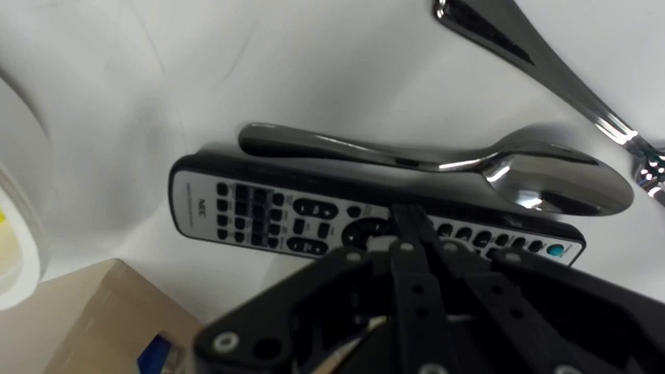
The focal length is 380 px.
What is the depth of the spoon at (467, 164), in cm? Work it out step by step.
Physical size ~ 17.5 cm
Opposite edges: (241, 130), (632, 190)
Size in pixels = sqrt((632 - 241)**2 + (190 - 130)**2) = 396 px
Distance from the camera = focal length * physical size / size in pixels = 380 * 17.5 / 396 = 16.8 cm
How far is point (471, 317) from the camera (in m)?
0.097
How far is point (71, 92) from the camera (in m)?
0.166
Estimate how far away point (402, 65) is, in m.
0.151
